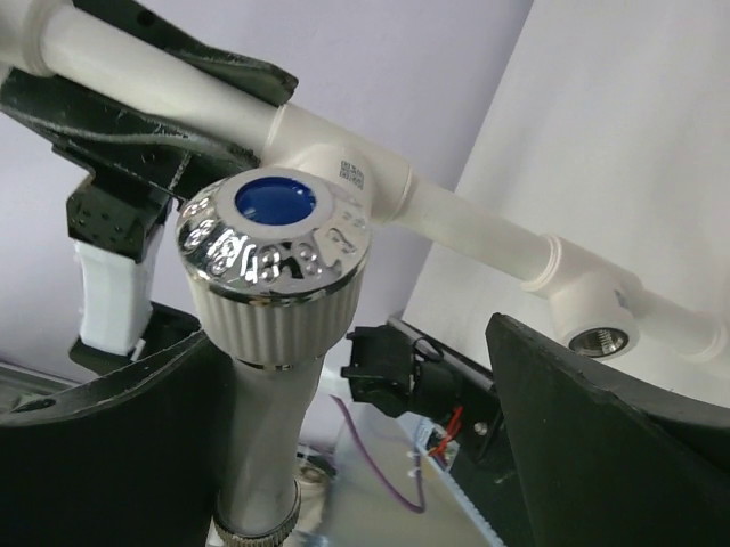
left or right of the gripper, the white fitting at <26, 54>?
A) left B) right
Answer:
A
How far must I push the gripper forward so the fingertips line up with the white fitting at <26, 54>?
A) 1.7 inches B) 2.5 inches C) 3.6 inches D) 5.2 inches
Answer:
C
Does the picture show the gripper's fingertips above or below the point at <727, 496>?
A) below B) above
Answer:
B
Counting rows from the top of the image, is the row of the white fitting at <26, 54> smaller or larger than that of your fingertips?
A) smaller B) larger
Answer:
A
